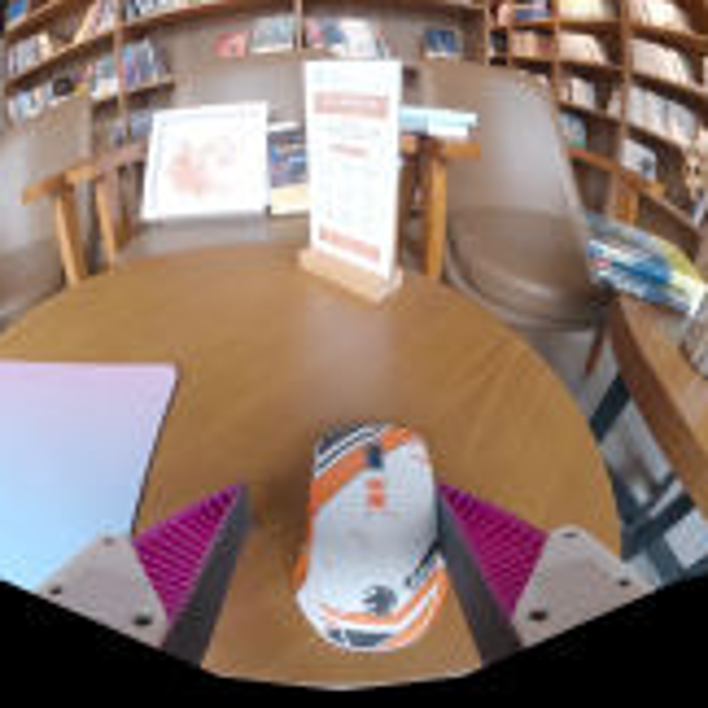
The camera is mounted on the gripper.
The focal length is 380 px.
Q: Tell me how far into the scene pixel (216, 133) sits, measured from the camera. Use centimetres. A rough figure will do.
A: 74 centimeters.
Q: Out of pixel (216, 539) and pixel (609, 120), which is closer in?
A: Pixel (216, 539).
Q: Which is more close to camera, pixel (295, 552) or pixel (54, 124)?
A: Pixel (295, 552).
Q: Could you estimate how far pixel (124, 386) is from the camera, in centimetres? A rough figure will do.
A: 25 centimeters.
Q: Depth reading at pixel (640, 526), in centimetres? A rough figure will do.
A: 51 centimeters.
